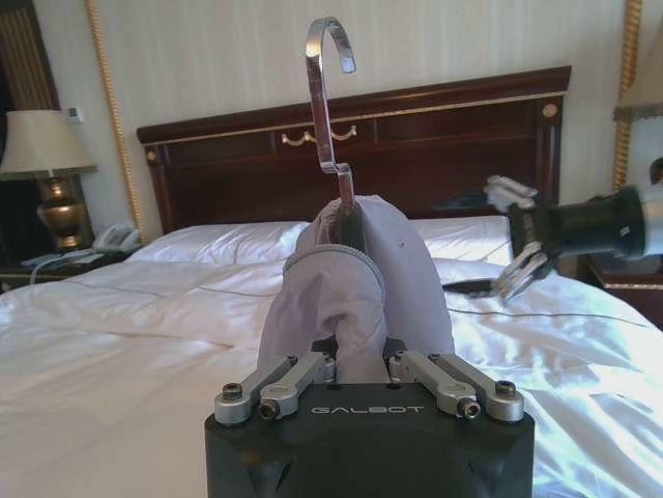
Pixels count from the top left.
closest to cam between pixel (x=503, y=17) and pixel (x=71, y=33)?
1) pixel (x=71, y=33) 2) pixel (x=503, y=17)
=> 2)
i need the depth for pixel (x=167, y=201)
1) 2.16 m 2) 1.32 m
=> 1)
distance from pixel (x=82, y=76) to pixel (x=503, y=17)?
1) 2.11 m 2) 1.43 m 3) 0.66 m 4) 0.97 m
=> 1)
